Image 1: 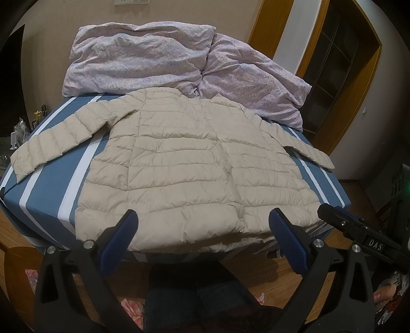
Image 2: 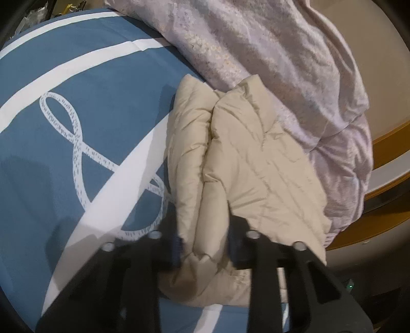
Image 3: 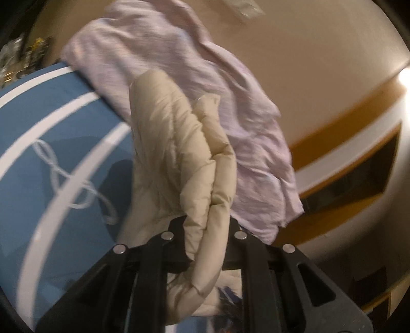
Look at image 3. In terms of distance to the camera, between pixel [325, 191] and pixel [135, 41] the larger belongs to pixel [325, 191].
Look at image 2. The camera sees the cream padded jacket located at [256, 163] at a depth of 147mm.
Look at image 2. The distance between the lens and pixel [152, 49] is 188mm.
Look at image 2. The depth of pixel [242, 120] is 148mm.
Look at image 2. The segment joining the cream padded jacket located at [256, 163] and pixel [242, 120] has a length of 45mm.
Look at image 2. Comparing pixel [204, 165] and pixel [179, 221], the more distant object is pixel [204, 165].
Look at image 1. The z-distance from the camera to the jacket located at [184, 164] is 302mm.
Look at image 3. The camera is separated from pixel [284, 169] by 537mm.
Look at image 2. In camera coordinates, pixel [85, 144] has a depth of 95mm.
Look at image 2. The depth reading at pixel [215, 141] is 120mm.
